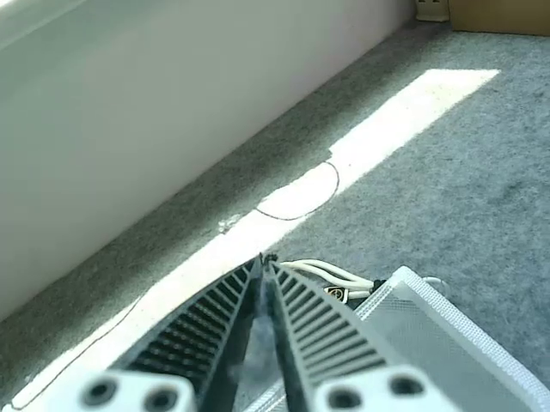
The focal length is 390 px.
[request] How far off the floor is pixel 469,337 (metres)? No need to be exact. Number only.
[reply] 0.03
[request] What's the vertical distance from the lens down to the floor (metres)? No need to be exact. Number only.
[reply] 0.27
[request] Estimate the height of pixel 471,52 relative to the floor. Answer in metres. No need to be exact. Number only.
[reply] 0.00
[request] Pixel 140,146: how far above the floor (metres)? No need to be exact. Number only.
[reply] 0.08
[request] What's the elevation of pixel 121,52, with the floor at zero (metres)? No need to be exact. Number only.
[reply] 0.18
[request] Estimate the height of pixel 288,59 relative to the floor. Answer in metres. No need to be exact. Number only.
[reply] 0.06
